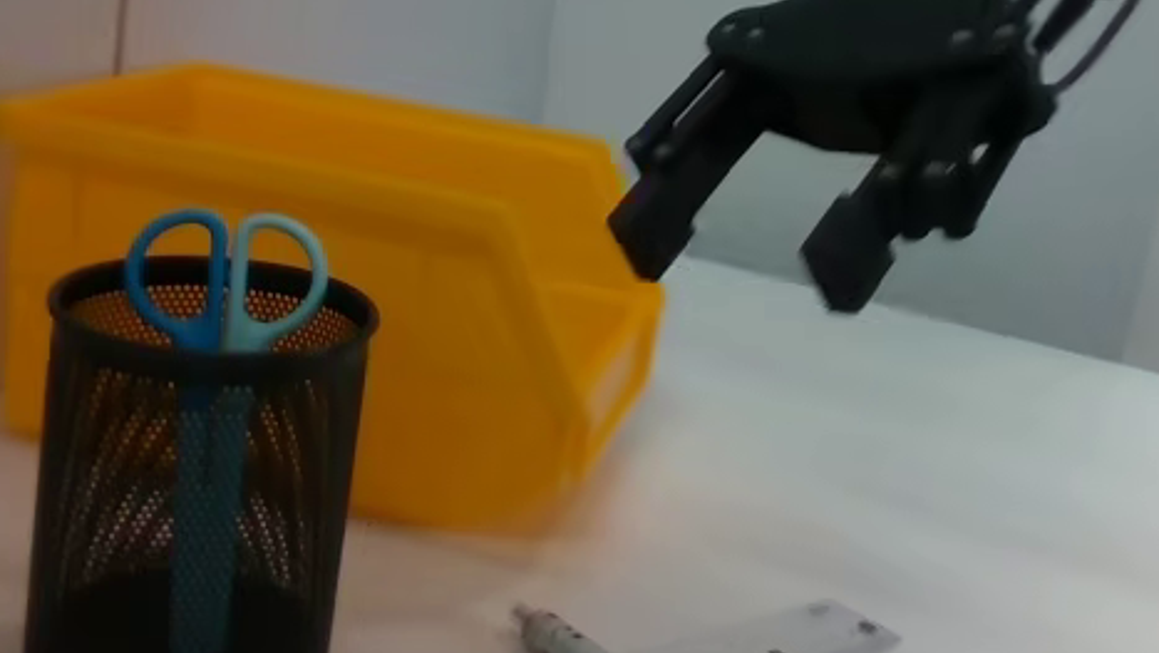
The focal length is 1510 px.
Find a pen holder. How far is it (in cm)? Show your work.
Position in the image: (197, 472)
Edge pixels: (39, 496), (343, 520)
Apparent size = √((343 - 39)² + (520 - 496)²) = 305 px
Physical size ≈ 7.4 cm
Depth = focal length · physical size / apparent size = 1510 · 7.4 / 305 = 36.6 cm
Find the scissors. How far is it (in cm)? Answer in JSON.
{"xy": [212, 425], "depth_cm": 36.4}
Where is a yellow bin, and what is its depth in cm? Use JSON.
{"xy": [510, 356], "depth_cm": 48.9}
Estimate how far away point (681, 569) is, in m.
0.52
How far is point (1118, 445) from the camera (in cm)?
71.4
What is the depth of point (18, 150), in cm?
50.2
